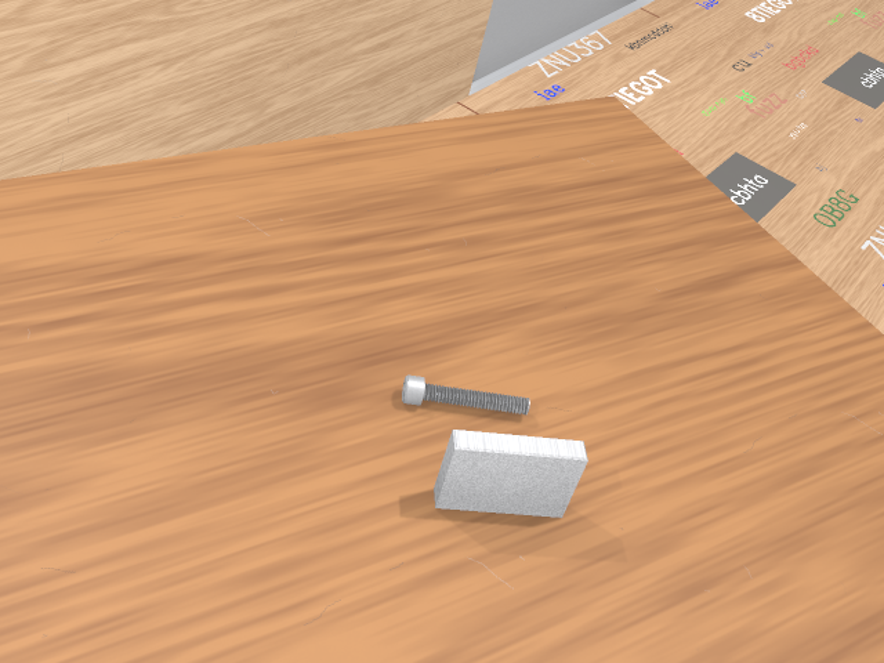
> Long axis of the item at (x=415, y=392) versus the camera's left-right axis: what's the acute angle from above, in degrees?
1 degree.
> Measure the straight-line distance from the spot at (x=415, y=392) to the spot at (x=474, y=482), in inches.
2 inches.
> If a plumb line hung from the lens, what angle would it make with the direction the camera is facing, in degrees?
49 degrees.
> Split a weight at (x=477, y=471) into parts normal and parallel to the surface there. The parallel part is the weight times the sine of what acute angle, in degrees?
90 degrees.
